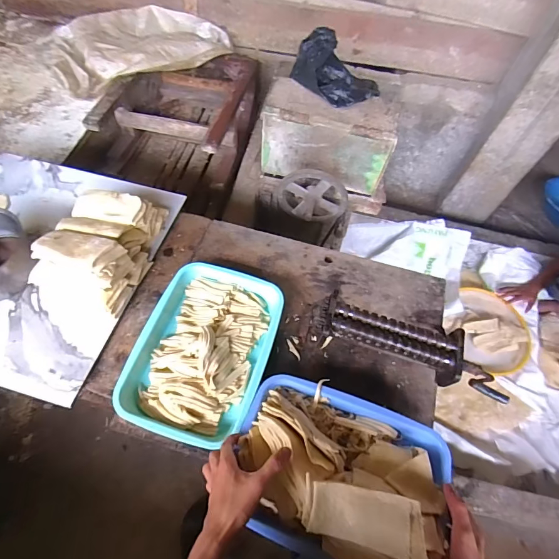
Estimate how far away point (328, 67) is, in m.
0.942
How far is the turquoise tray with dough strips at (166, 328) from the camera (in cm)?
67.4
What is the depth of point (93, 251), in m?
0.663
